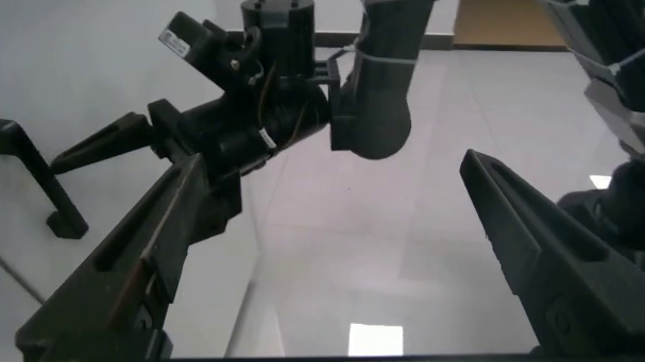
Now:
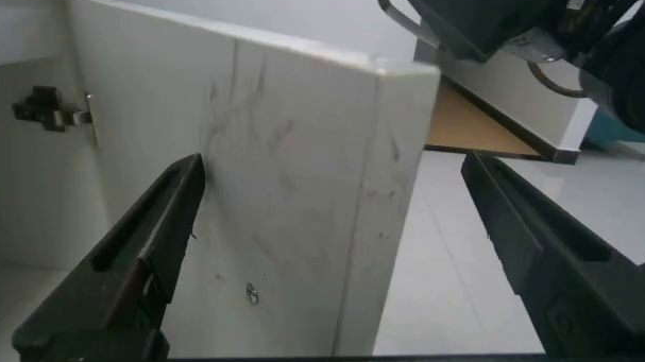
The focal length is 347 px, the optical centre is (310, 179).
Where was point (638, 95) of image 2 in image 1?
out of view
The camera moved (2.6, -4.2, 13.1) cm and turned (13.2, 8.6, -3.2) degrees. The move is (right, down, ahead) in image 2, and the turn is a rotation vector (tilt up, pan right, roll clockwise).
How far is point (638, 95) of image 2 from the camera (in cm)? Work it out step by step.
Same point in image 1: out of view, so can't triangulate
Depth by eye ≈ 17.0 cm
